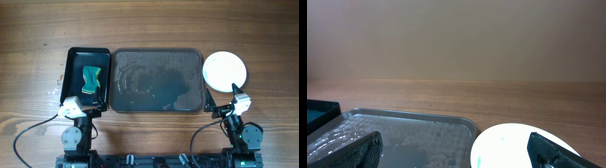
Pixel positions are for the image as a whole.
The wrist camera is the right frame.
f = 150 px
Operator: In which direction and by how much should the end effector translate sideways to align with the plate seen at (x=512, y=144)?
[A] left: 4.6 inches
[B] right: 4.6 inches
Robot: [B] right: 4.6 inches
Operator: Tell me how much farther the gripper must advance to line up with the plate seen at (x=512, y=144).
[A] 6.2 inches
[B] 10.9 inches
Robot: [A] 6.2 inches
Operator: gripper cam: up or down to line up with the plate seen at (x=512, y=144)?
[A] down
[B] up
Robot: [A] down
